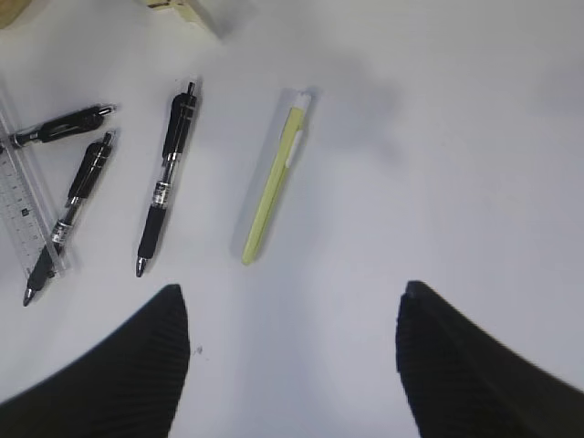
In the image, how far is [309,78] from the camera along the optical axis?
31.8cm

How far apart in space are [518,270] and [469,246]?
35 mm

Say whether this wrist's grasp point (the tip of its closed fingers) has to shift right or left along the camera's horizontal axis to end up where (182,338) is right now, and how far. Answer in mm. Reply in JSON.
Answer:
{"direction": "left", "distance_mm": 26}

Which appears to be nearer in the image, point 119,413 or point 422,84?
point 119,413

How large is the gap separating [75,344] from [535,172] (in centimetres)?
35.8

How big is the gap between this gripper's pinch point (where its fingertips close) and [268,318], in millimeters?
217

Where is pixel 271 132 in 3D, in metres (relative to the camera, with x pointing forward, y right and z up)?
(0.323, -0.016, 0.050)

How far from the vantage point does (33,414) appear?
6.5 centimetres

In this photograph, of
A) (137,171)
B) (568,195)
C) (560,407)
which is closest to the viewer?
(560,407)

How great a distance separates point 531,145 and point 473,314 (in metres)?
0.121

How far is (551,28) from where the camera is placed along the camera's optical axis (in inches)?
11.67

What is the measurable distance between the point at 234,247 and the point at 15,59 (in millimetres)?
222

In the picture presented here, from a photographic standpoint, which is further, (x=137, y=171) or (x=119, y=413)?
(x=137, y=171)

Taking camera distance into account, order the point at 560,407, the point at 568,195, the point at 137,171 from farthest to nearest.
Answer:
the point at 137,171 → the point at 568,195 → the point at 560,407

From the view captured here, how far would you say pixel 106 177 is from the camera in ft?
1.117

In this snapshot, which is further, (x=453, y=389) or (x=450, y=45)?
(x=450, y=45)

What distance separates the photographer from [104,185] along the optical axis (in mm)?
341

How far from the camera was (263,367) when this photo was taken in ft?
1.087

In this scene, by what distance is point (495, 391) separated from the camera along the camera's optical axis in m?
0.070

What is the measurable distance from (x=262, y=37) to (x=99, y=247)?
0.653 ft

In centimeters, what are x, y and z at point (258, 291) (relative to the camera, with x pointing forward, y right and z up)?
(32.9, -2.6, -6.6)

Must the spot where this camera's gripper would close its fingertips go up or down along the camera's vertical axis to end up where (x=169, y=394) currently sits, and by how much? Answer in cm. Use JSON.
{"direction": "down", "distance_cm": 1.8}

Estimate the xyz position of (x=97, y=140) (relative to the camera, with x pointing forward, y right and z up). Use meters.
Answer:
(0.340, -0.148, 0.046)

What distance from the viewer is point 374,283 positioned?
1.043ft

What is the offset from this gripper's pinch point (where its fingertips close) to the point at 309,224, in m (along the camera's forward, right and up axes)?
(0.201, 0.013, 0.009)

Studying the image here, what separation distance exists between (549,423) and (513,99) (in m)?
0.283

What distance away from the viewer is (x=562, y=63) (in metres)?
0.296
